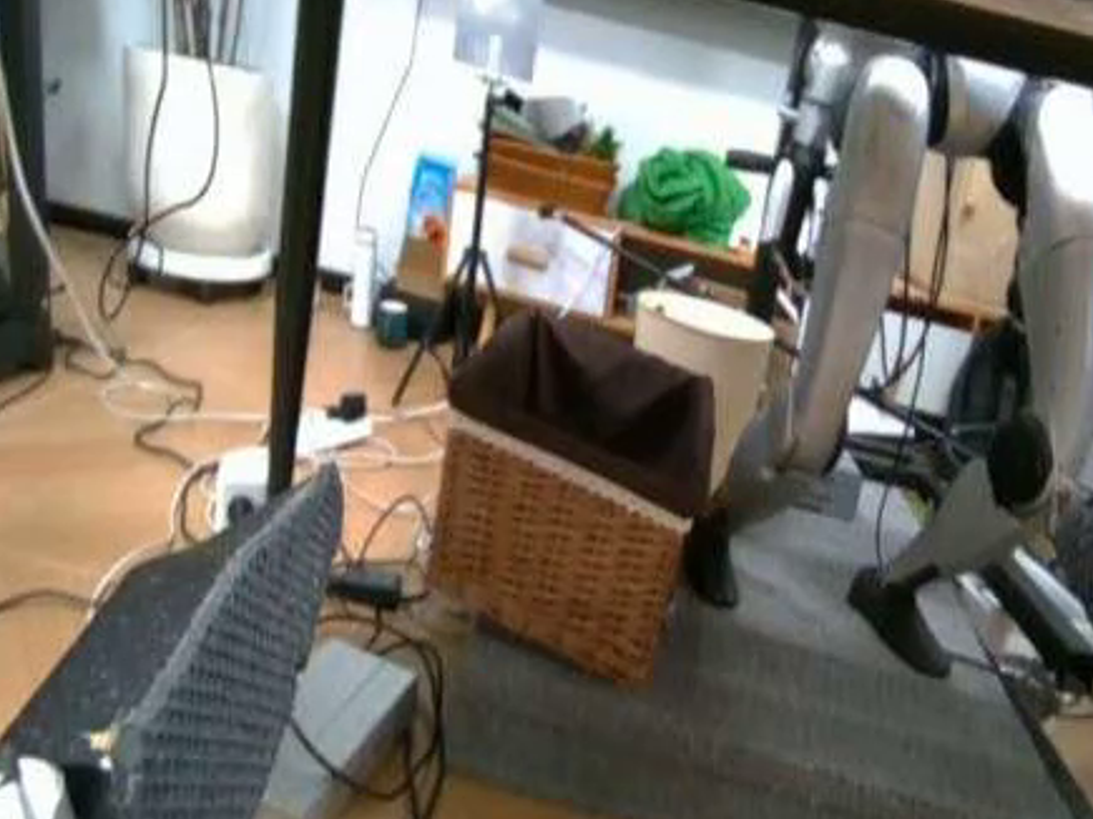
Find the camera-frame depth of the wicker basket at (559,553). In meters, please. Estimated at 0.986 m.
